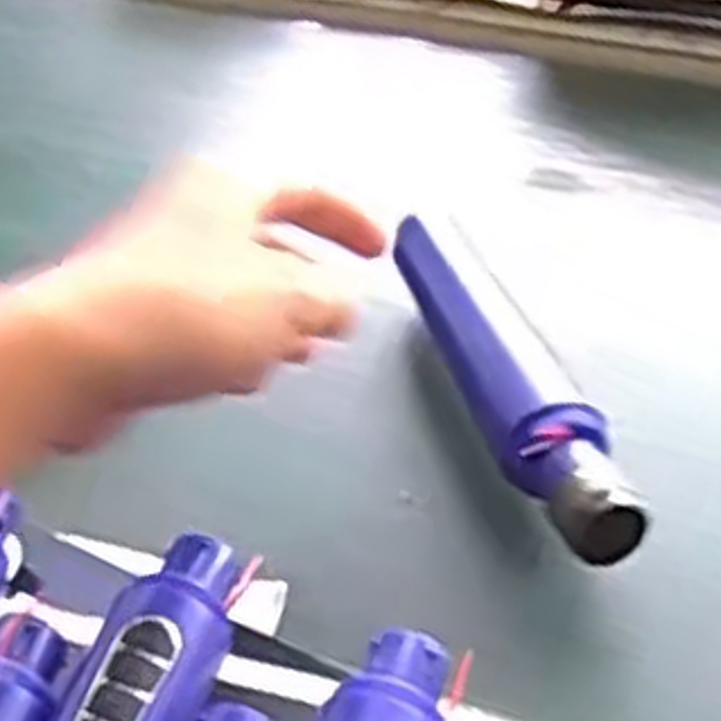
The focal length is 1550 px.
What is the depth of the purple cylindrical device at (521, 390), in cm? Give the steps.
Endpoints: (395, 235), (636, 549)
Real size ≈ 14.9 cm
Size in pixels = √((636 - 395)² + (549 - 235)²) = 396 px
Depth = focal length × real size / size in pixels = 1550 × 14.9 / 396 = 58.3 cm
